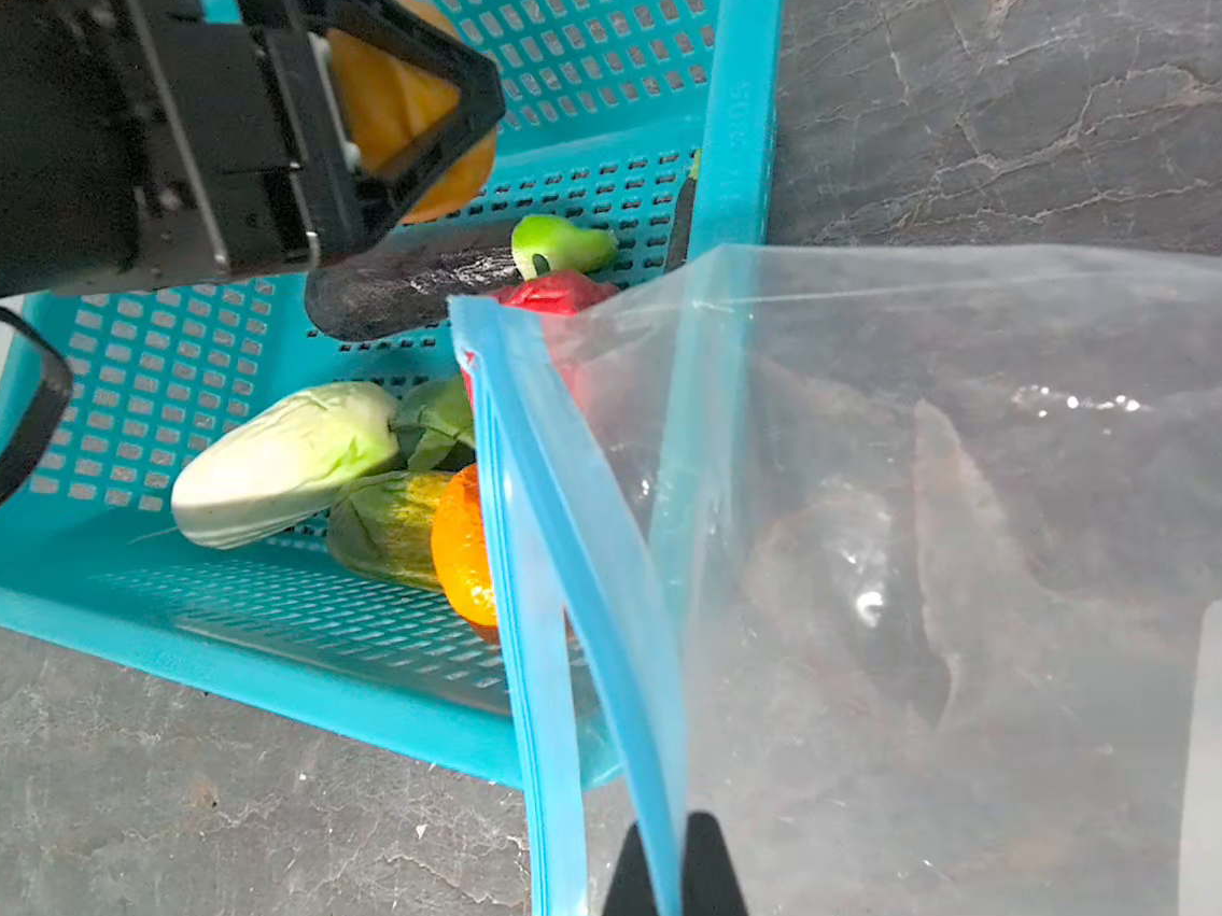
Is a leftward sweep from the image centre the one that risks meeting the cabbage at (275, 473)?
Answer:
yes
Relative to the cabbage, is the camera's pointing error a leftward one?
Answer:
no
